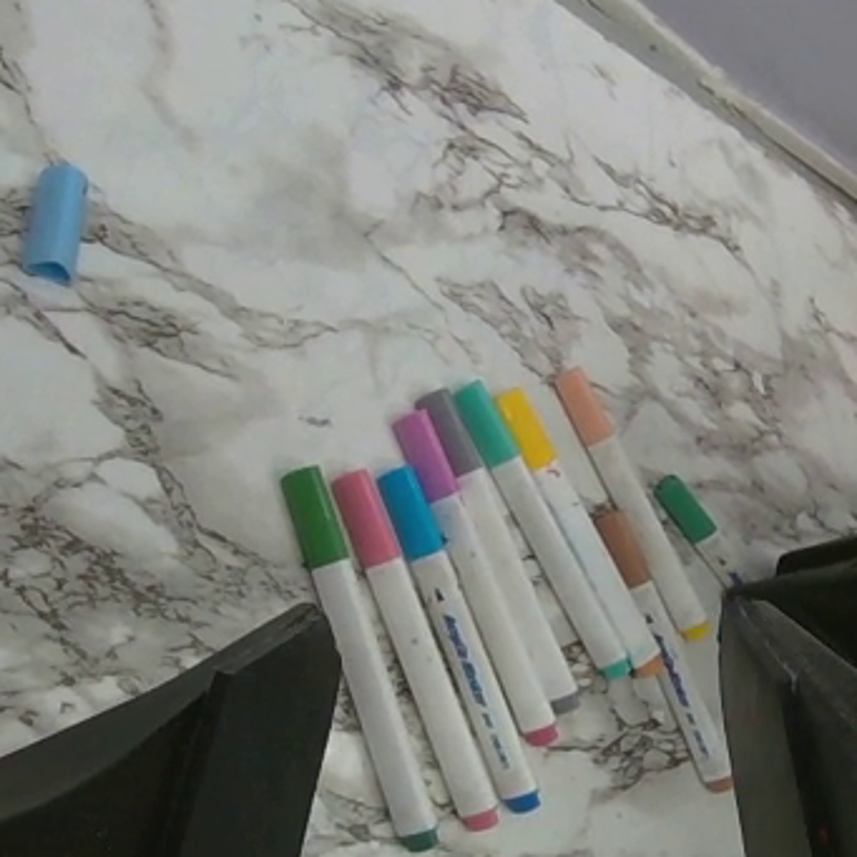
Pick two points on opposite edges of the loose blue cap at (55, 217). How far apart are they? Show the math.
Real size ≈ 3.3 cm
Edges: (45, 279), (66, 161)
Size in the image = √((66 − 45)² + (279 − 161)²) = 120 px
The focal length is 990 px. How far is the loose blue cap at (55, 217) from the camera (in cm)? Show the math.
Depth = focal length × real size / size in the image = 990 × 3.3 / 120 = 27.2 cm
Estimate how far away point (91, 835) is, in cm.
7.2
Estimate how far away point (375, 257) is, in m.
0.344
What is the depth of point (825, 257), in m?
0.564
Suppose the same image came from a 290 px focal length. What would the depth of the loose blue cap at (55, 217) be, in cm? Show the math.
Depth = focal length × real size / size in the image = 290 × 3.3 / 120 = 8.0 cm
